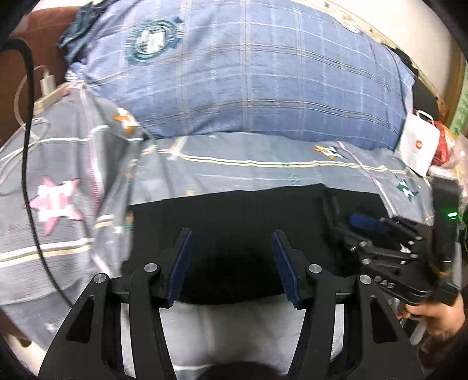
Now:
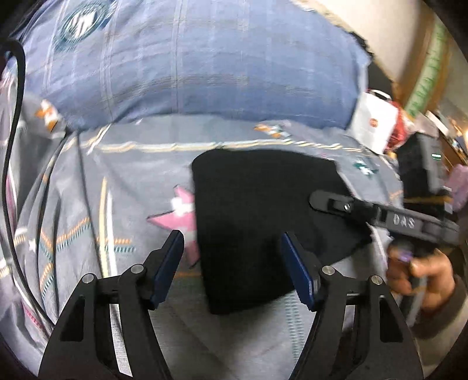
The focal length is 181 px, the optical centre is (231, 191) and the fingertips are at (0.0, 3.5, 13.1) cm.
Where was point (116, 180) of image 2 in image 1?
[199, 186]
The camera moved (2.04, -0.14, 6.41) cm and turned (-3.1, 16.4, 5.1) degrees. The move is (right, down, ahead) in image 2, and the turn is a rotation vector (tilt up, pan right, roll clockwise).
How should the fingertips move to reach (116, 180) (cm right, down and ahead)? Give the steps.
Match in image 1: (199, 186)
Lens distortion: too large to triangulate
Depth ≈ 20.1 cm
Right of the camera ≈ -15.0 cm
Down from the camera ≈ -1.5 cm
Offset = (right, down, depth) − fingertips = (-15.0, -1.5, 20.1) − (0.0, 3.5, 13.1) = (-15.0, -5.0, 7.0) cm
Between the fingers? no
